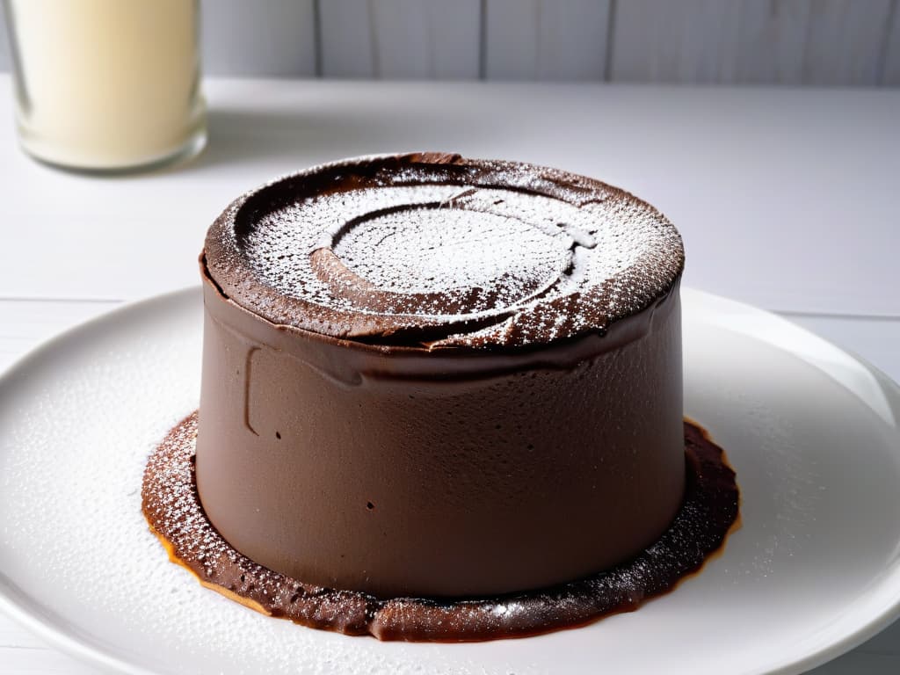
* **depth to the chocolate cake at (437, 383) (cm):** 34.9
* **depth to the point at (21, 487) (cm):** 38.7
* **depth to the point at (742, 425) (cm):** 41.9
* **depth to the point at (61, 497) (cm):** 38.6
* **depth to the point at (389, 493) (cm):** 35.8
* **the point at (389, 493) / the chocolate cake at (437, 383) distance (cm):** 2.6
